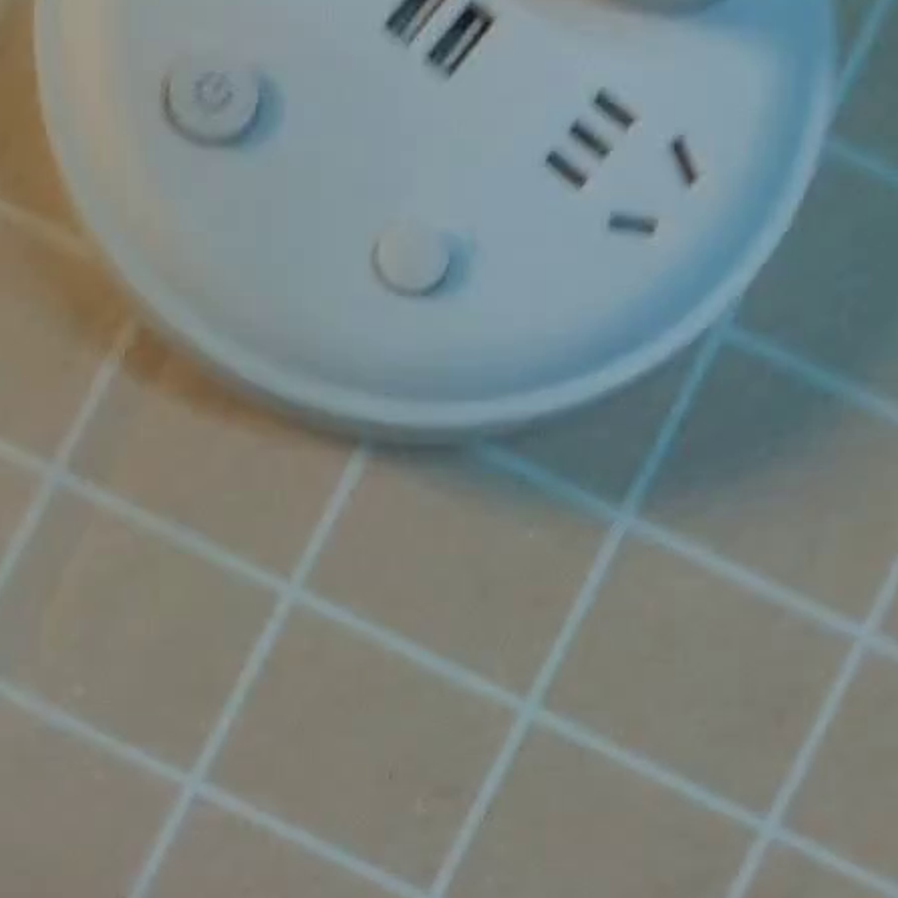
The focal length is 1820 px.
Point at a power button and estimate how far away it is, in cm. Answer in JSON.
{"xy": [210, 91], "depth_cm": 29.9}
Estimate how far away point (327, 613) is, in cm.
32.9
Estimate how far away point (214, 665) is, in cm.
32.8
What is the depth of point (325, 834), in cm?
32.8
